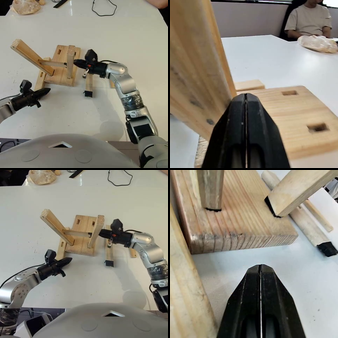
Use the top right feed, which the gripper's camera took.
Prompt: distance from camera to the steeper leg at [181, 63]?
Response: About 6 cm.

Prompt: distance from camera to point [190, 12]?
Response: About 5 cm.

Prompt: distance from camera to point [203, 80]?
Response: About 7 cm.

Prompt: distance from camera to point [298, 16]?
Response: About 118 cm.

